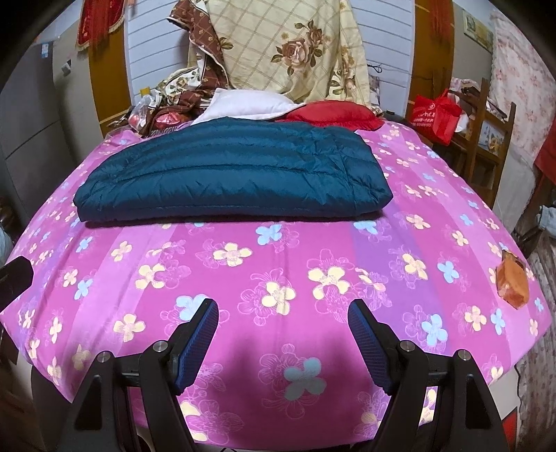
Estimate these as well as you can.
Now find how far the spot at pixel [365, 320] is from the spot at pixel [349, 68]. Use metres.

1.093 metres.

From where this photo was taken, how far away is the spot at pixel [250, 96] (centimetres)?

71.3 centimetres.

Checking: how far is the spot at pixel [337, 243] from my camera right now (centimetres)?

26.9 centimetres.

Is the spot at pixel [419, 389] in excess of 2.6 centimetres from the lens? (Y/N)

Y.

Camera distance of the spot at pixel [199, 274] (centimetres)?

23.6 centimetres.

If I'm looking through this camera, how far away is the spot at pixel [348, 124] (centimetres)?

63.3 centimetres.

